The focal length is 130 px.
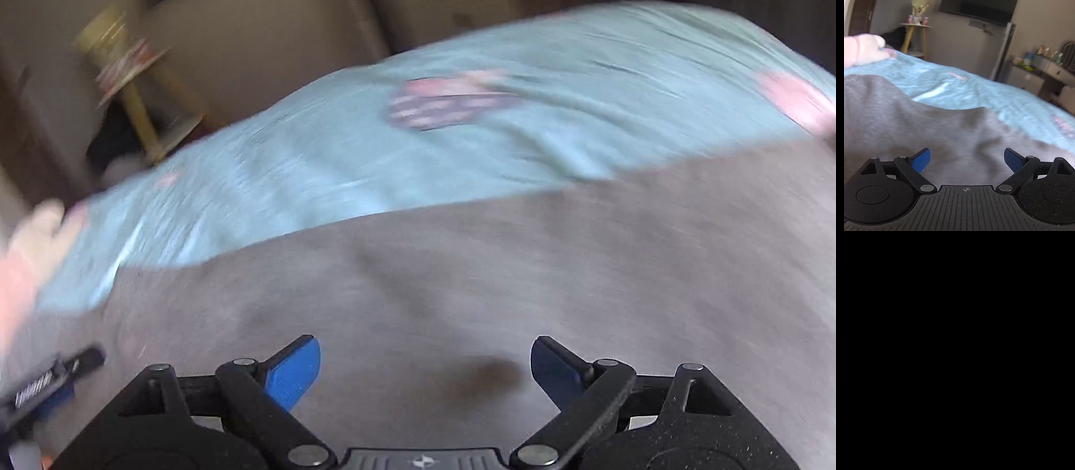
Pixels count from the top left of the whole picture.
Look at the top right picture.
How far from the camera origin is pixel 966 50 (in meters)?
1.65

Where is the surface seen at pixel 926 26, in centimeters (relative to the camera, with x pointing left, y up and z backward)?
(42.2, 108.6, -132.9)

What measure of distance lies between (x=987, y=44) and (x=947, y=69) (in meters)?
1.35

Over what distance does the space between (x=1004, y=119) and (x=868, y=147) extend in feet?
0.91

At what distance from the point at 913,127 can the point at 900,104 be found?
0.06 metres

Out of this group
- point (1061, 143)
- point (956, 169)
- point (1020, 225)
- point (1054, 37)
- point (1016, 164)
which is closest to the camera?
point (1020, 225)

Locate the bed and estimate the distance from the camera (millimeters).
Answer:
(983, 96), 376 millimeters

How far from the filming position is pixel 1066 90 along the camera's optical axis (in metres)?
1.04

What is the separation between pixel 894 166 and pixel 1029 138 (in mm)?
224

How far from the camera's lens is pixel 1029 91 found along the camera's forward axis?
4.292 ft

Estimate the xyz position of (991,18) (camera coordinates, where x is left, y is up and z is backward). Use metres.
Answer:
(-0.373, 1.208, -1.309)

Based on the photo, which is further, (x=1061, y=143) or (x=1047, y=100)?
(x=1047, y=100)

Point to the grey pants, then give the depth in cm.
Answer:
[894, 115], 20.4 cm

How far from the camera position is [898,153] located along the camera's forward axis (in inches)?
6.00

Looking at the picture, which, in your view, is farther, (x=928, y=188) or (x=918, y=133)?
(x=918, y=133)

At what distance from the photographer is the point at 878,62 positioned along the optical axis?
0.45m

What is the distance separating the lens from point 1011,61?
1429 mm

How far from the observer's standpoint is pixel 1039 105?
445 mm

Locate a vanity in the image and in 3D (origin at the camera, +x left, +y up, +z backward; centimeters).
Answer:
(1054, 65), at (-101.8, 54.4, -109.8)

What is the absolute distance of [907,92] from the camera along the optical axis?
308 mm
